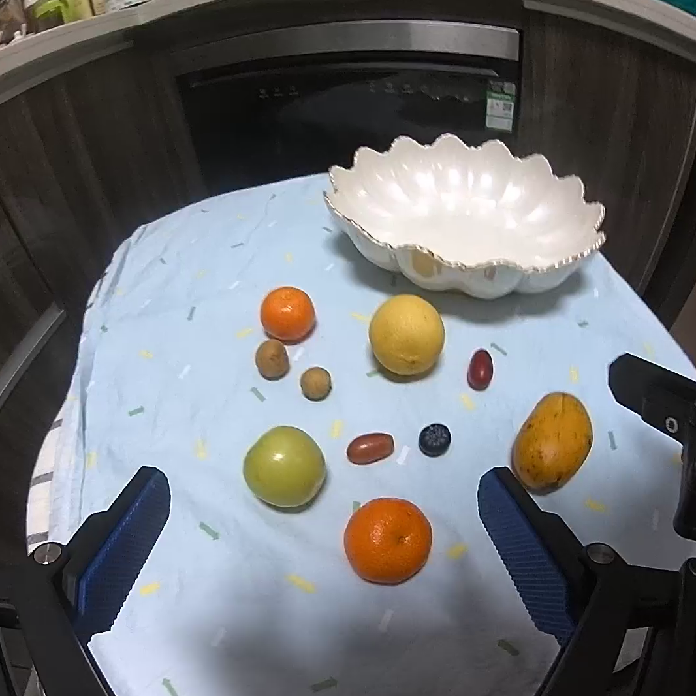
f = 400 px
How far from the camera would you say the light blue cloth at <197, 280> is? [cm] 39.6
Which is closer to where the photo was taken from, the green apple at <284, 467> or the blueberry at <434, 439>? green apple
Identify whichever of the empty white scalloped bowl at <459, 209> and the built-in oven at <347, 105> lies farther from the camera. built-in oven
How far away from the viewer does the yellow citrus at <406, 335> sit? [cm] 26.3
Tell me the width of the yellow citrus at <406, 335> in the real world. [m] 0.053
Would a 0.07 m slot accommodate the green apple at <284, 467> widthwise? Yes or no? Yes
